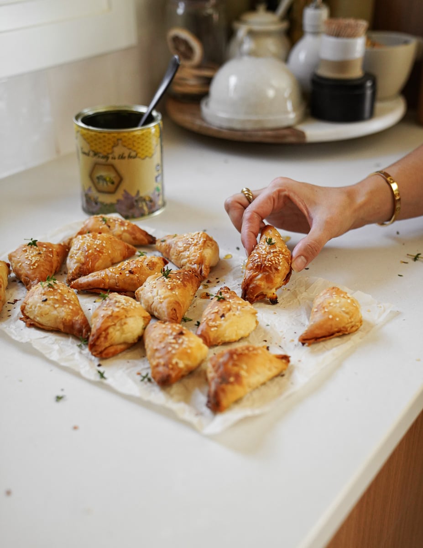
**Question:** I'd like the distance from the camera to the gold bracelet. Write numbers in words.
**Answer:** one hundred four centimetres

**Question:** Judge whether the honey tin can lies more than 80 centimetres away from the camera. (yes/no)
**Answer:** yes

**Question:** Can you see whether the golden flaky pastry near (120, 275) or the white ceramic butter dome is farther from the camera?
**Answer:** the white ceramic butter dome

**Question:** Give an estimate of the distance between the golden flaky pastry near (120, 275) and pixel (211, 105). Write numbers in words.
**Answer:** forty-two centimetres

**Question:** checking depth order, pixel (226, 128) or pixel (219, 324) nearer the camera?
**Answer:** pixel (219, 324)

